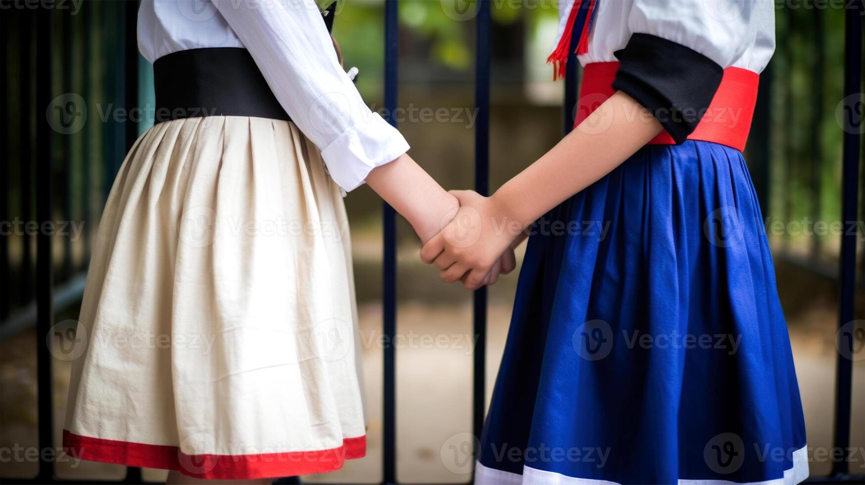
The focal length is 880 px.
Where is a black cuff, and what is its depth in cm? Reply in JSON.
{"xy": [668, 81], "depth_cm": 92.7}
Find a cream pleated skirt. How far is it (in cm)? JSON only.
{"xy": [219, 309], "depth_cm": 93.2}
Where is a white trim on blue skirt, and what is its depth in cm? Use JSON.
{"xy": [560, 478], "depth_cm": 95.0}
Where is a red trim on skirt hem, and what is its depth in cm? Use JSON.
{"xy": [214, 460], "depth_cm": 92.0}
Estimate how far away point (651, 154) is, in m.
0.992
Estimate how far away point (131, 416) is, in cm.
94.7
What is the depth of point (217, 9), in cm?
100.5
